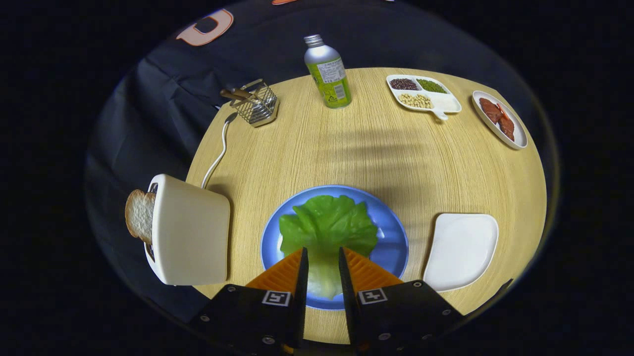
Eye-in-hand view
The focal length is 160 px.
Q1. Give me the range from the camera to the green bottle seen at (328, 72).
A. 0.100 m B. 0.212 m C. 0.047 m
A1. B. 0.212 m

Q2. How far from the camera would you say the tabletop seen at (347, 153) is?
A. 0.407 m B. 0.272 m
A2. B. 0.272 m

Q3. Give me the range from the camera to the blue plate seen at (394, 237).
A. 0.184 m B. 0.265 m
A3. A. 0.184 m

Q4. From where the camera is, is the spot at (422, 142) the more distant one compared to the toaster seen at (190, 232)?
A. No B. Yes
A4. B. Yes

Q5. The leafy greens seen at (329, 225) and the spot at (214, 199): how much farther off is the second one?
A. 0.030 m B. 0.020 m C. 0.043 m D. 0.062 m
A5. C. 0.043 m

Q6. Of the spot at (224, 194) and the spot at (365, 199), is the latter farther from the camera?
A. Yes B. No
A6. B. No

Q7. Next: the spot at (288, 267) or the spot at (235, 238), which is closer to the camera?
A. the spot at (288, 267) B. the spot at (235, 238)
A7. A. the spot at (288, 267)

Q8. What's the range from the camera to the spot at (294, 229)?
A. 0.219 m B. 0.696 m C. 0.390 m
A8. A. 0.219 m

